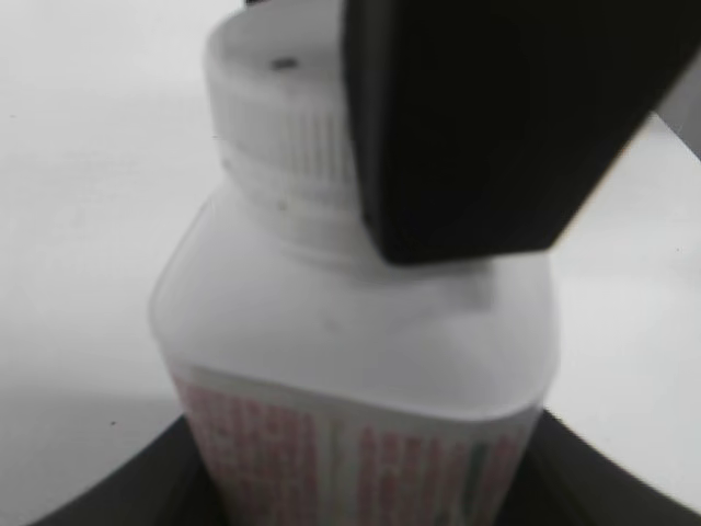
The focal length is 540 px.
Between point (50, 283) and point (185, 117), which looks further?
point (185, 117)

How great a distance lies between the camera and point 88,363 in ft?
0.519

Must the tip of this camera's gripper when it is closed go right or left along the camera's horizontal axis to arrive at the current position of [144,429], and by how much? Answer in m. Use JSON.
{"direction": "left", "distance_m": 0.058}

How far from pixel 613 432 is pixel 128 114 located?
26.8cm

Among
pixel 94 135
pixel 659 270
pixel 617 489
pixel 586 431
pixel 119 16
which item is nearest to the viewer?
pixel 617 489

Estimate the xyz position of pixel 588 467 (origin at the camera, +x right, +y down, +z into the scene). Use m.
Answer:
(0.034, 0.032, 0.078)

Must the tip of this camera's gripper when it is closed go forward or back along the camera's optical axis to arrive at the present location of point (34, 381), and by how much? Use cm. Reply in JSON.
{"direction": "forward", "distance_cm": 3.2}

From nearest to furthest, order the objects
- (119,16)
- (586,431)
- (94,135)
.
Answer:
(586,431) < (94,135) < (119,16)

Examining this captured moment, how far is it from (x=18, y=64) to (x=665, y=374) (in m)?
0.392

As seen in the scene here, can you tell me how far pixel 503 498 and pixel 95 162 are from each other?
22.5 cm

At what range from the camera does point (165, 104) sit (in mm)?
305

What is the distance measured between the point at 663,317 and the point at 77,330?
18.6 centimetres

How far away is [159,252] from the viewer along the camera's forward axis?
198mm

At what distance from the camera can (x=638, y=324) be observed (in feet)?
0.568

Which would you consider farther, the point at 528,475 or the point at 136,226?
the point at 136,226

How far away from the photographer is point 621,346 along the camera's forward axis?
165 millimetres

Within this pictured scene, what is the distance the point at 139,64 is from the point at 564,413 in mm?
334

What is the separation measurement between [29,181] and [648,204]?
0.874 feet

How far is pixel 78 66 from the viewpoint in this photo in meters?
0.351

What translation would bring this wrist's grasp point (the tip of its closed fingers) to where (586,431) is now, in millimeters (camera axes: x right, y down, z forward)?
(58, 13, 21)

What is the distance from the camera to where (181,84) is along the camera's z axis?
330 millimetres

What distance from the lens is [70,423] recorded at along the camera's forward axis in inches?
5.66

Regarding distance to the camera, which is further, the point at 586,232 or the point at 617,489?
the point at 586,232

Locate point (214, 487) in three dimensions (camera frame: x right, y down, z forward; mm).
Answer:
(-22, 38, 86)

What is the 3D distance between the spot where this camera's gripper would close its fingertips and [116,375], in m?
0.079

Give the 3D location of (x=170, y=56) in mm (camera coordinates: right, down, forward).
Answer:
(-124, -130, 374)

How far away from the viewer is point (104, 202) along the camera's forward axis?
221 millimetres
